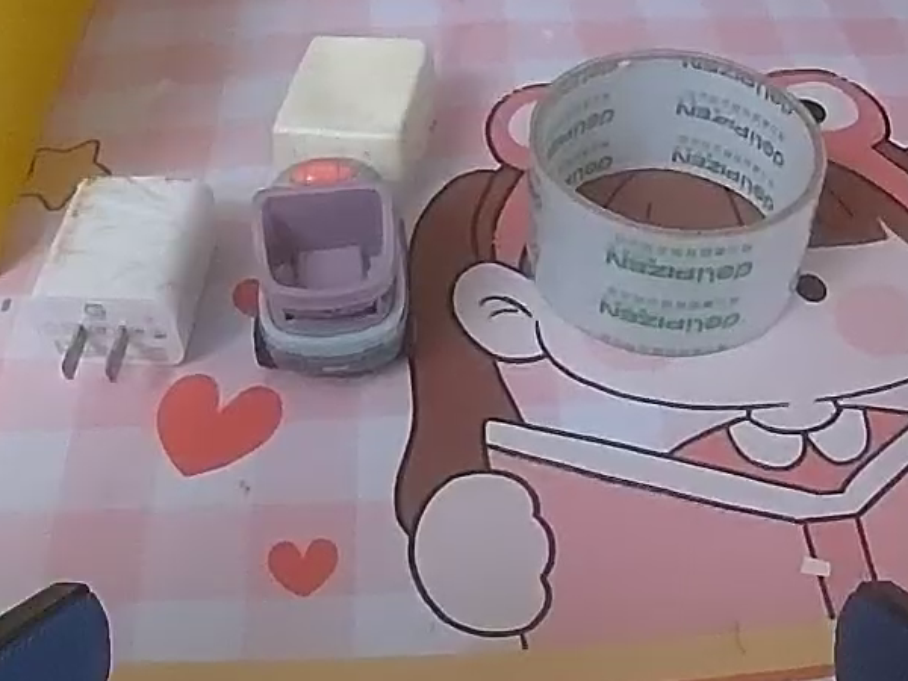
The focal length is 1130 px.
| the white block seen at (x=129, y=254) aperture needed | 4.6 cm |
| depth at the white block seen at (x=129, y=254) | 29.8 cm |
